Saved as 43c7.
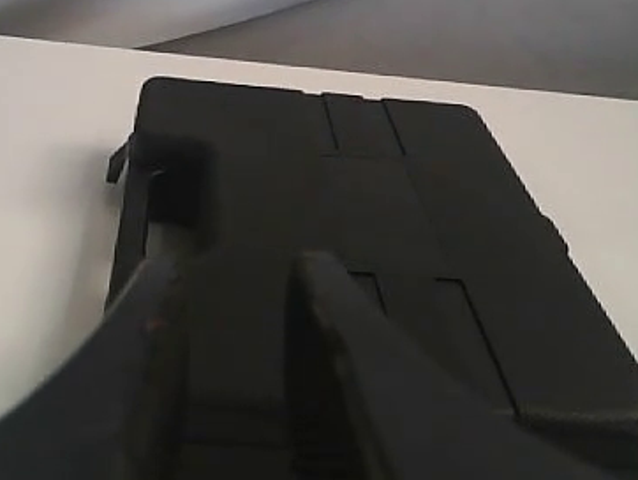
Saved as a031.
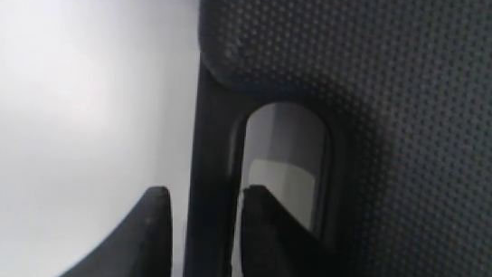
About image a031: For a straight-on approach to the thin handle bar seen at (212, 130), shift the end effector 1 mm to the right and 26 mm up.
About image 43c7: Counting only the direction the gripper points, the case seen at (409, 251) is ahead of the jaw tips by 233 mm.
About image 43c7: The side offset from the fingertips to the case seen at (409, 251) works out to 76 mm to the right.
